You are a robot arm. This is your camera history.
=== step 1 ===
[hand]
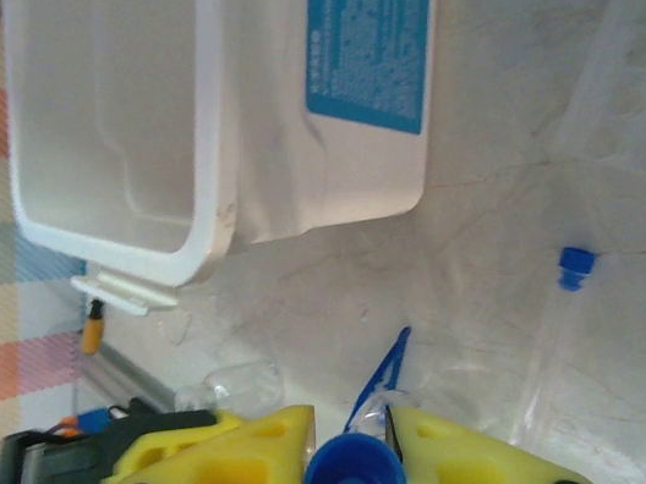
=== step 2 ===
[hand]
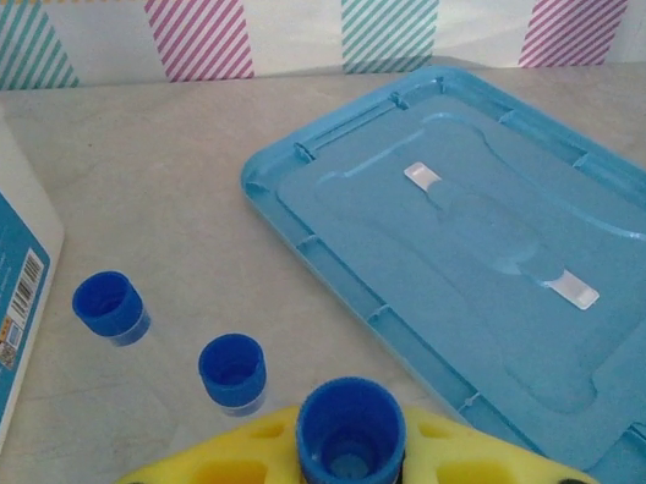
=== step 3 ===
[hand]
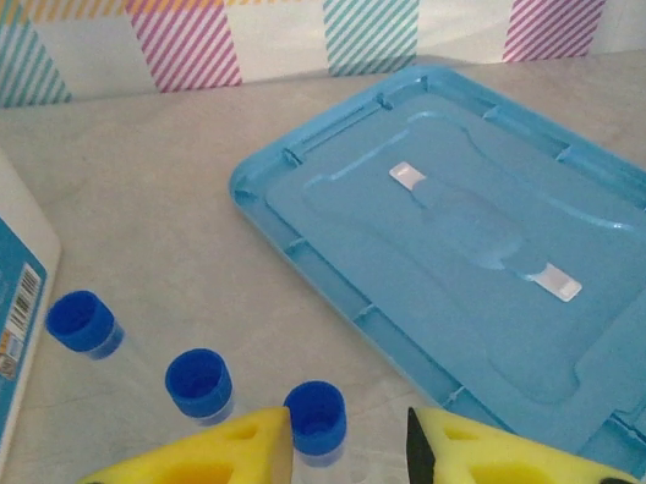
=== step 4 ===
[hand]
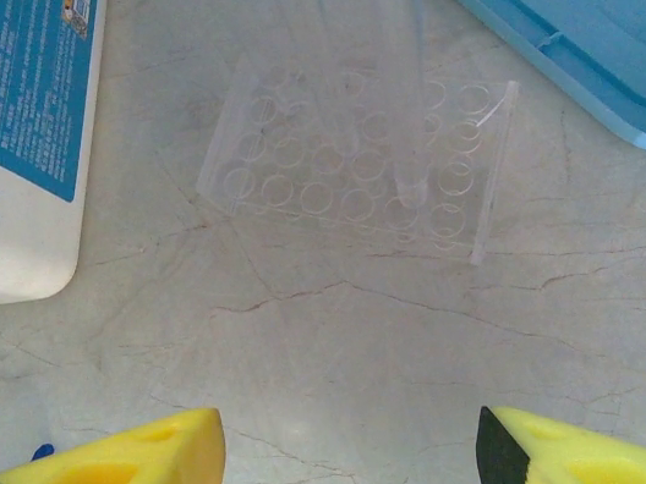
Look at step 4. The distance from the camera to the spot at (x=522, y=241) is 0.217 m.
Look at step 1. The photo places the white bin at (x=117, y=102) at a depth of 0.349 m.
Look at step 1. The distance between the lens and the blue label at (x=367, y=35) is 0.233 m.
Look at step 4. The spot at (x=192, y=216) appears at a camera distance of 0.262 m.
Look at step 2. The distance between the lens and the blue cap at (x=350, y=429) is 0.080 m.
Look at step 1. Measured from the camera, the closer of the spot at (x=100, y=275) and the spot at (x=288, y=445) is the spot at (x=288, y=445).
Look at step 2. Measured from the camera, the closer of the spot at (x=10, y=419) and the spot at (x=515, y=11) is the spot at (x=10, y=419).
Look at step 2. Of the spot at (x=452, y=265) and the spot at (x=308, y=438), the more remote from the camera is the spot at (x=452, y=265).
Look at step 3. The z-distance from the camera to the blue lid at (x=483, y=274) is 0.319 m.
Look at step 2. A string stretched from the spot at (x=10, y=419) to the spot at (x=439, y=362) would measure 0.245 m.
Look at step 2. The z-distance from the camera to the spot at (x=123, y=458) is 0.259 m.
